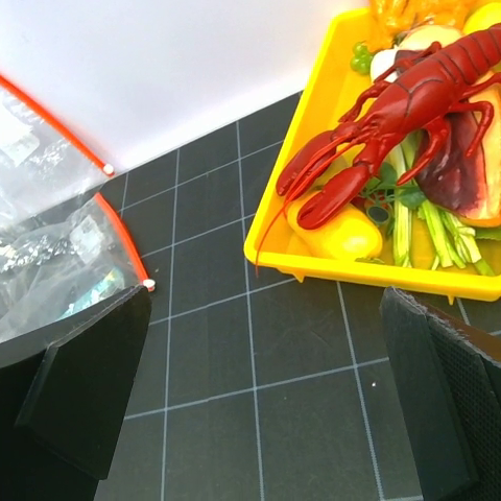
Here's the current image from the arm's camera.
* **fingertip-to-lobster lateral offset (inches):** 6 to the right
